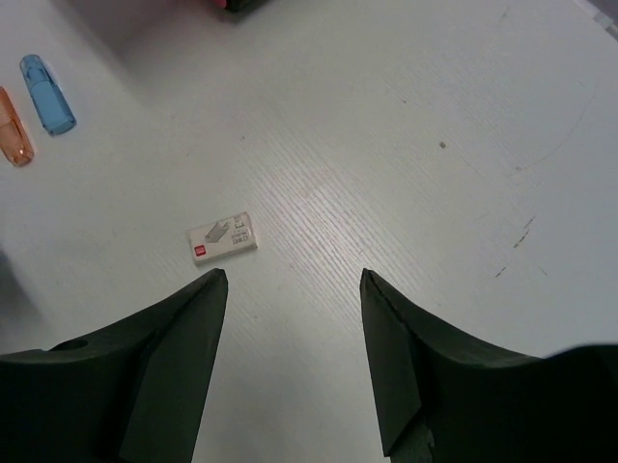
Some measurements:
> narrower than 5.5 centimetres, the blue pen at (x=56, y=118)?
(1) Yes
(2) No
1
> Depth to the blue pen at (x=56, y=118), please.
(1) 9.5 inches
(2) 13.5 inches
2
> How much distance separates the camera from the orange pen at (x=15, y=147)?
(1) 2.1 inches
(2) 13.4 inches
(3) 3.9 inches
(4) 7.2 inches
2
